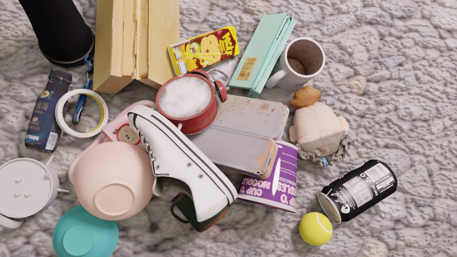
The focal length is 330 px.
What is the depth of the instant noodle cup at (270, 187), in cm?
63.7
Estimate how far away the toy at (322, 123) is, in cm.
68.8
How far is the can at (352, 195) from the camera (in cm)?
67.4
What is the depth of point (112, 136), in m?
0.611
